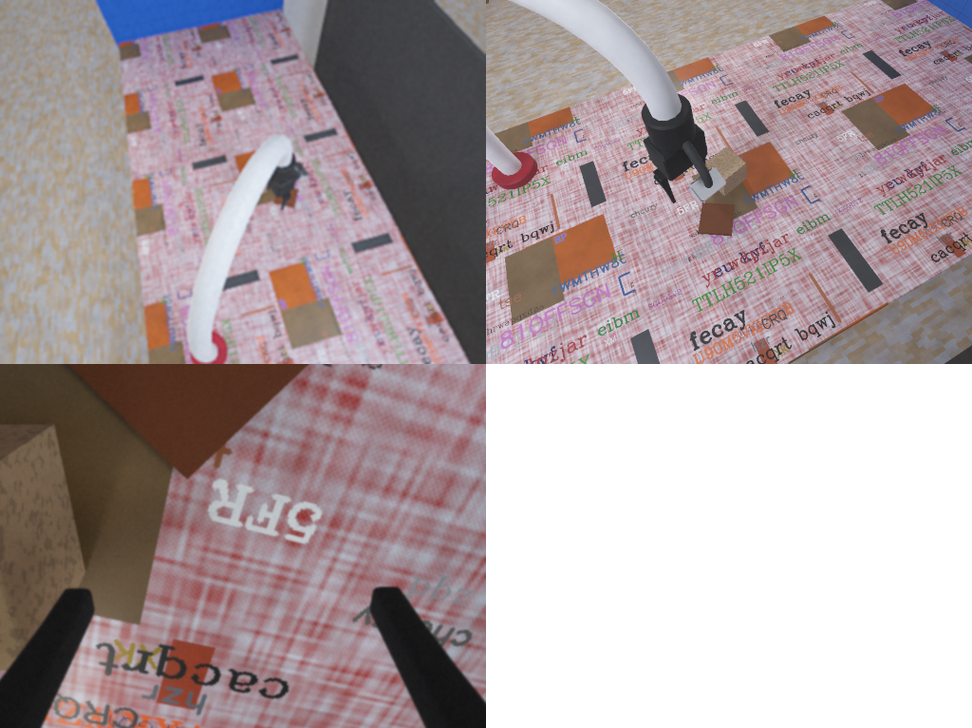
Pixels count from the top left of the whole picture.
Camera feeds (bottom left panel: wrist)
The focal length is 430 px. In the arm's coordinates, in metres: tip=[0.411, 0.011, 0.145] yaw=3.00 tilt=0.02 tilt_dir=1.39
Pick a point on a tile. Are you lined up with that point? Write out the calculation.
Tile: pixel (188, 377)
Where the gripper would land: (231, 496)
Gap right in the picture ≈ -0.013 m
Gap up in the picture ≈ 0.042 m
Picture right, in the arm's axes = (cos(yaw), sin(yaw)) = (cos(3.00), sin(3.00)) = (-0.990, 0.141)
Picture up, in the arm's axes = (-sin(yaw), cos(yaw)) = (-0.141, -0.990)
Move = gap right × picture right + gap up × picture up = -0.013 × (-0.990, 0.141) + 0.042 × (-0.141, -0.990) = (0.007, -0.043) m
Goal = tip + move = (0.411, 0.011) + (0.007, -0.043) = (0.418, -0.032) m
Distance to move = √(0.007² + (-0.043)²) = 0.044 m
Lined up (within 0.02 m)? 0.044 ≥ 0.02, so no
